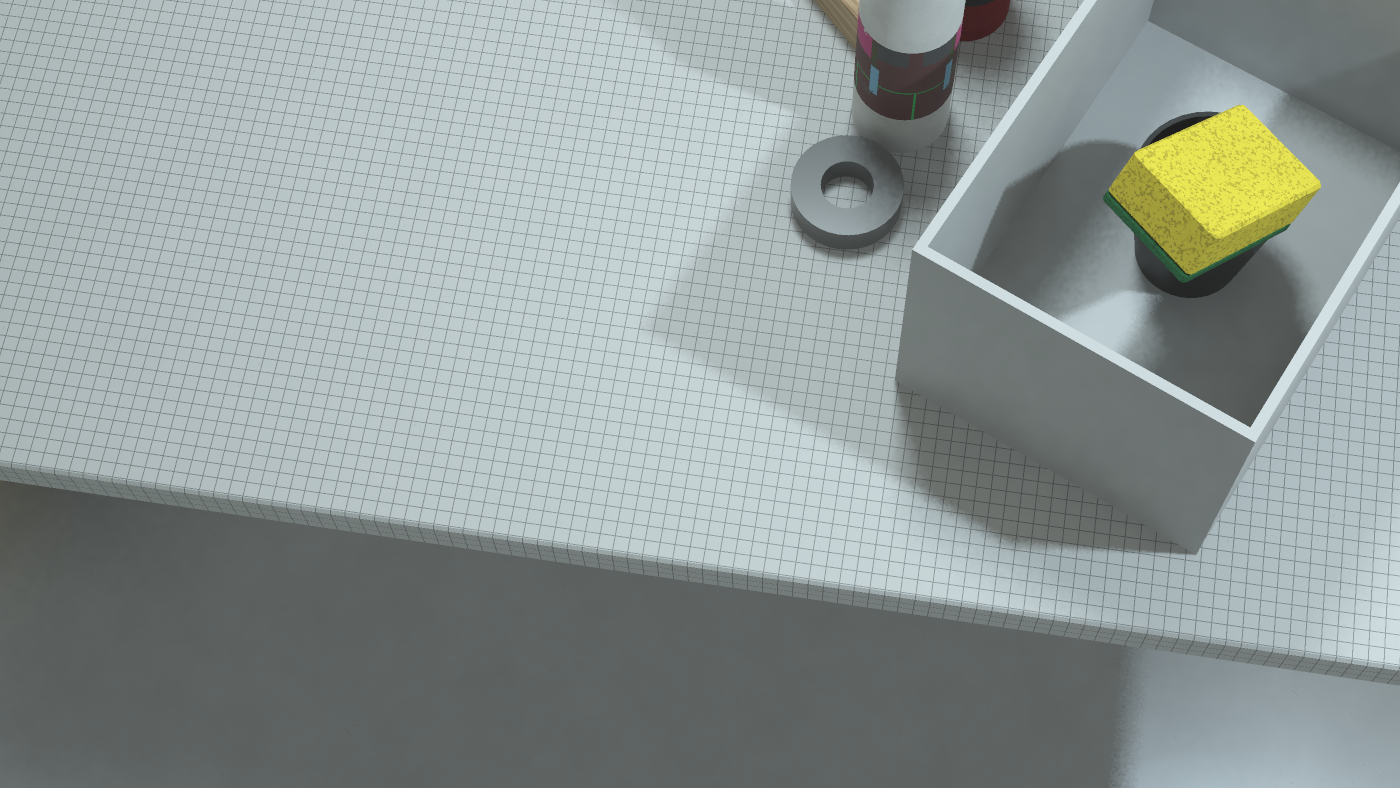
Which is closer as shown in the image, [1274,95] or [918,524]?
[918,524]

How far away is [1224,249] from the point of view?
1.227m

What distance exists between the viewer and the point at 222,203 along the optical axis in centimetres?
141.3

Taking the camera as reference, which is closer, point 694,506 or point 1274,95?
point 694,506

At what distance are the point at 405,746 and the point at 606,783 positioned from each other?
170 mm

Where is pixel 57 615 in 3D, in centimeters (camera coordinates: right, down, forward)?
(-54.4, 18.8, 195.3)

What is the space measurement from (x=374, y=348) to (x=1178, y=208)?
478mm

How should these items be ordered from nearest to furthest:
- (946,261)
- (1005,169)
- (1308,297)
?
(946,261), (1005,169), (1308,297)

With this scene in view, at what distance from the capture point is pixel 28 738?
75.26 inches

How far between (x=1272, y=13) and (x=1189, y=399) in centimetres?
31.9

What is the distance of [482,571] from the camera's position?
6.430 ft

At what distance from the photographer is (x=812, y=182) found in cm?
138.7

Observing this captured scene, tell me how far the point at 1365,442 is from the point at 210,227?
699mm

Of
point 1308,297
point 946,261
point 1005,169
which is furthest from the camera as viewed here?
point 1308,297

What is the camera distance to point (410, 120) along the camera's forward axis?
143.2cm

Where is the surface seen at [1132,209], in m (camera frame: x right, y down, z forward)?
(0.232, -0.099, 1.234)

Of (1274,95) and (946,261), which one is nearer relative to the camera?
(946,261)

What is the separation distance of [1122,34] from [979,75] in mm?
95

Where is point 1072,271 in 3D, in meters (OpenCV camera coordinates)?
(0.222, -0.073, 1.377)

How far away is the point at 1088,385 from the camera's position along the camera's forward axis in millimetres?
1209

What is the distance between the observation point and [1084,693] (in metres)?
1.905

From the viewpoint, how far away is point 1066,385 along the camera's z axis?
1.225 meters

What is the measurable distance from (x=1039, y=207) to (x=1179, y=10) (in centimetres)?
15.3
